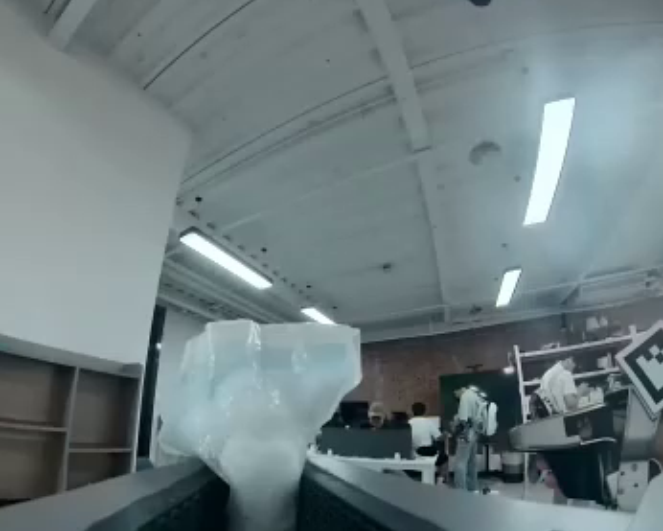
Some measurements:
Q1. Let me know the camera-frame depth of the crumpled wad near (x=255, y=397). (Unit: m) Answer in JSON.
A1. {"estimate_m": 0.08}

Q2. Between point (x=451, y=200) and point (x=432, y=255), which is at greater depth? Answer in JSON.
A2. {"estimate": "point (x=432, y=255)"}

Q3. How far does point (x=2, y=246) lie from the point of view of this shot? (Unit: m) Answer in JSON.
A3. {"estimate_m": 0.57}

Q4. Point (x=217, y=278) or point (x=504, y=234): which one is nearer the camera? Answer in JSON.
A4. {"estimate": "point (x=504, y=234)"}

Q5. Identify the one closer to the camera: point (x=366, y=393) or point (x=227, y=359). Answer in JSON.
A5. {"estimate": "point (x=227, y=359)"}

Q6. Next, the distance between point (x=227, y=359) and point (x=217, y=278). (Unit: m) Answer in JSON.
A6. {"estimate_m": 3.87}

